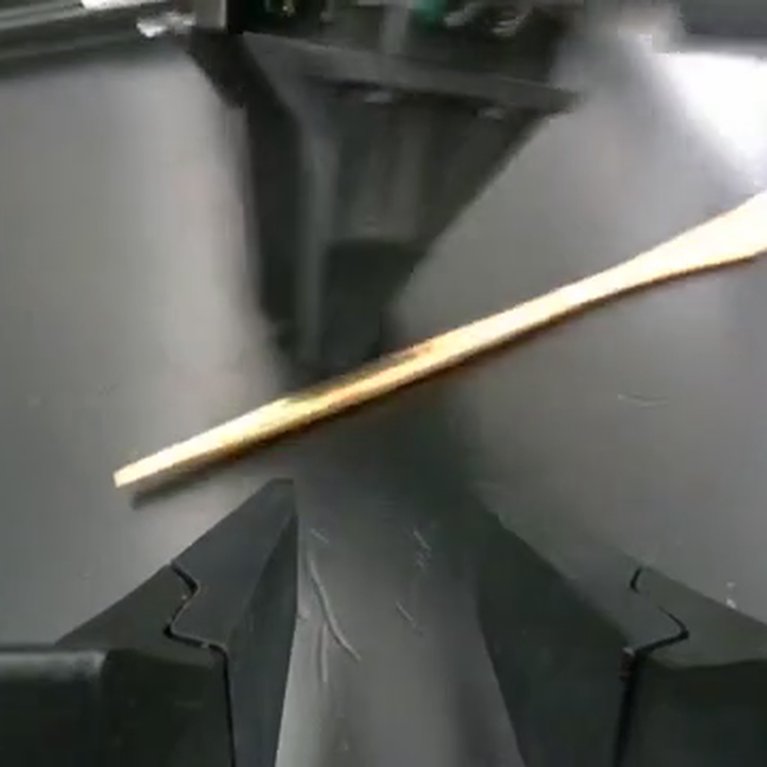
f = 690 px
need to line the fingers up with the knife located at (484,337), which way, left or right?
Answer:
right
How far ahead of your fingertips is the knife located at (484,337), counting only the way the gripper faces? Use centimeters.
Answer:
7.4
